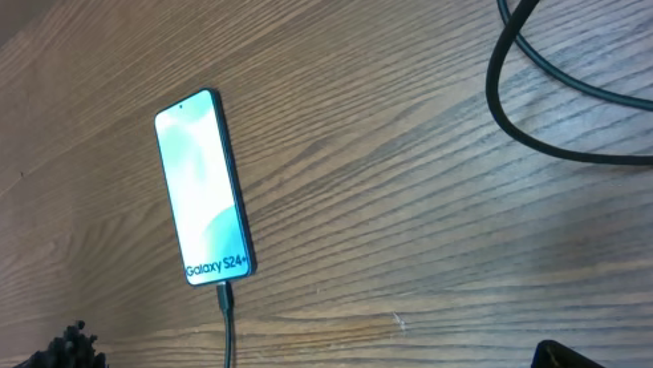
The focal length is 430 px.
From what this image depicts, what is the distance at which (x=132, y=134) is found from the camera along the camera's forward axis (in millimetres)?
417

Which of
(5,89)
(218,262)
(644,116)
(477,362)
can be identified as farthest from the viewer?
(5,89)

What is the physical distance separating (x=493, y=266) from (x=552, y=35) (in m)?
0.14

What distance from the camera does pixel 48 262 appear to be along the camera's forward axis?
493mm

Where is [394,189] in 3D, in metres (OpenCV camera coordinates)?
(0.046, 0.004, 0.290)

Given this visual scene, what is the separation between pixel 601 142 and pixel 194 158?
0.29 meters

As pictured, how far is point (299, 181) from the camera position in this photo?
32.6 centimetres

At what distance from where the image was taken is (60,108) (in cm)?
47.6

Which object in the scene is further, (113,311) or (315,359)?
(113,311)

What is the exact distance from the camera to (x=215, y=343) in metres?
0.37

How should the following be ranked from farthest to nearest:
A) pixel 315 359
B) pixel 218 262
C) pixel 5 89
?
pixel 5 89, pixel 218 262, pixel 315 359

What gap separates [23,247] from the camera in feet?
1.70

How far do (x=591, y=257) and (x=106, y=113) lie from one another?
43.4 cm

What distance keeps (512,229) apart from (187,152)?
26.2cm

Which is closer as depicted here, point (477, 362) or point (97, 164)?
point (477, 362)

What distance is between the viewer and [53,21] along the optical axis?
48.1 cm

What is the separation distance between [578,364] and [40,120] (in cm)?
57.3

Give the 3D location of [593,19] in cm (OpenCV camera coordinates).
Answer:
(14.4, -8.8, 23.5)

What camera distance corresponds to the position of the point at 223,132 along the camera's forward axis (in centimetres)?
35.4

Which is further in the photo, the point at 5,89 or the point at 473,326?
the point at 5,89

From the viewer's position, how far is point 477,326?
26.4cm

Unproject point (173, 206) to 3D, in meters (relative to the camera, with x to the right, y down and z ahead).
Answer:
(-0.136, 0.020, 0.380)

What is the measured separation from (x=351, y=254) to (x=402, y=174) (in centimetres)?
6.8
